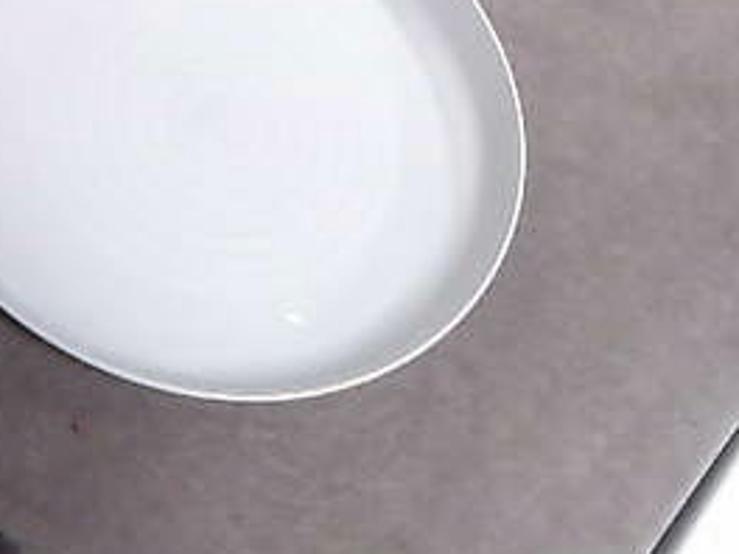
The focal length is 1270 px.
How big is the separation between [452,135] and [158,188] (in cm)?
9.9

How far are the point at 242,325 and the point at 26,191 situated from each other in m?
0.069

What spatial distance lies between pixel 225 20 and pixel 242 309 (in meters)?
0.095

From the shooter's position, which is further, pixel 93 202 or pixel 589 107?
pixel 589 107

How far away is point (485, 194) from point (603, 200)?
51 millimetres

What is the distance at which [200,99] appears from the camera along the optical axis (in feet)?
1.272

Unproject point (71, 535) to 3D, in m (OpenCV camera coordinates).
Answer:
(-0.076, 0.066, 0.335)

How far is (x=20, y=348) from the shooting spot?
347mm

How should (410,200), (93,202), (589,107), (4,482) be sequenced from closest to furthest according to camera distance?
(4,482), (93,202), (410,200), (589,107)

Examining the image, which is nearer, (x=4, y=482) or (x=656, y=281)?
(x=4, y=482)

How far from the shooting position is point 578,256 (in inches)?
16.51

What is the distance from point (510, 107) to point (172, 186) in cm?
11.3

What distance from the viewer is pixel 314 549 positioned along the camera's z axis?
354 millimetres

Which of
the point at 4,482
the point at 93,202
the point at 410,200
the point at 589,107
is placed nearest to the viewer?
the point at 4,482

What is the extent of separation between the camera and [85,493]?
34.0 cm

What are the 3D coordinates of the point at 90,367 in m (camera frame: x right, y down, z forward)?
(-0.075, 0.025, 0.352)

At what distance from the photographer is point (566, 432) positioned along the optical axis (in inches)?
15.49

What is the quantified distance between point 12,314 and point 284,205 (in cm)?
8.8

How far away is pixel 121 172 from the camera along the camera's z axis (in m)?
0.370

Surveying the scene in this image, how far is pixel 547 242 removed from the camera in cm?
41.7

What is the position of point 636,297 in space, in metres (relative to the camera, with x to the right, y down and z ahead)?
(0.090, 0.007, 0.421)

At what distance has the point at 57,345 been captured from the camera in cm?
33.4
